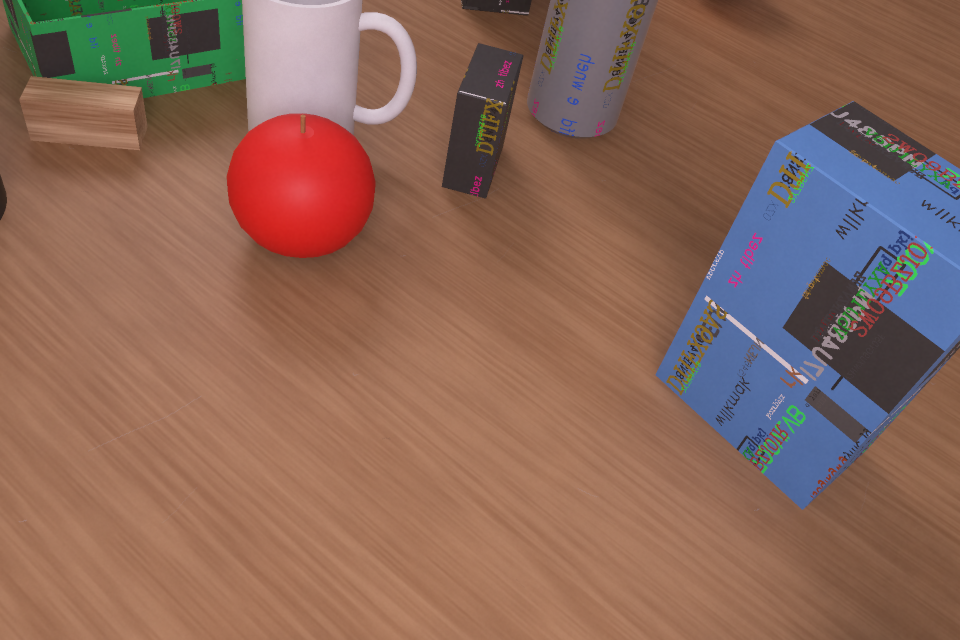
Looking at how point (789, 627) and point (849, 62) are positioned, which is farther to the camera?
point (849, 62)

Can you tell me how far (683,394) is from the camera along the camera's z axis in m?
0.475

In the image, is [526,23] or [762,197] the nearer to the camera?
[762,197]

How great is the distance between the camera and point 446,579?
1.269 feet

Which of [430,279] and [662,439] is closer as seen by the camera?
[662,439]

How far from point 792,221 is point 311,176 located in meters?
0.239

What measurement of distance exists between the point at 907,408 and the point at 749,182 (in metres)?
0.203

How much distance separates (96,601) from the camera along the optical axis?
1.167 feet

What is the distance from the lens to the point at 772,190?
0.377 meters

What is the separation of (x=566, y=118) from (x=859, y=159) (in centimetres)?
27.3

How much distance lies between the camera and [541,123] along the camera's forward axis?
62.6 cm

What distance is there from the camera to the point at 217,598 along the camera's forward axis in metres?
0.365

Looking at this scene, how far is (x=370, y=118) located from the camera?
0.555 m

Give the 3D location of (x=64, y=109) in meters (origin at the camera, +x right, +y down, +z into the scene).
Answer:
(-0.250, -0.127, 0.517)

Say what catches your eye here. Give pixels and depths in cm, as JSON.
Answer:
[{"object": "block", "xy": [84, 113], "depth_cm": 51.9}, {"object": "mug", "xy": [316, 60], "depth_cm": 49.6}]

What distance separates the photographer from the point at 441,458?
42.8 centimetres

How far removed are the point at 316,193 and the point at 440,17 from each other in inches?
12.62

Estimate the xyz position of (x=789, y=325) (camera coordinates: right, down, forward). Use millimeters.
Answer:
(144, 3, 400)
